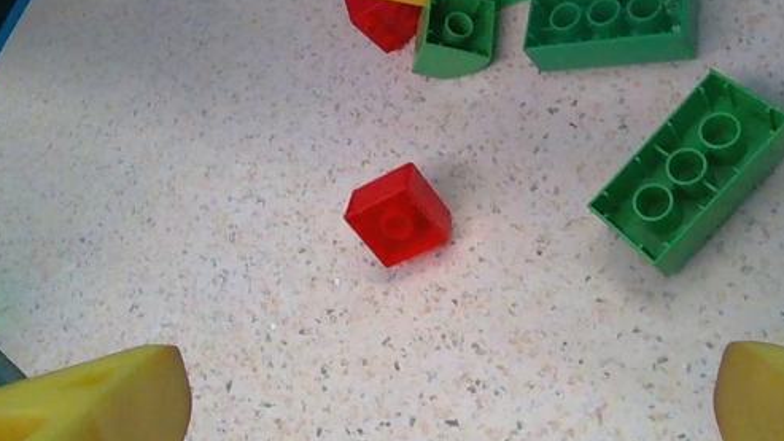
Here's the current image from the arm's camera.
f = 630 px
Distance from the claw tips to the long green lego is estimated at 15 cm.
With the gripper as reference, the small red cube sits to the left.
Along where the gripper points, the separation between its tips and the small red cube is 15 cm.
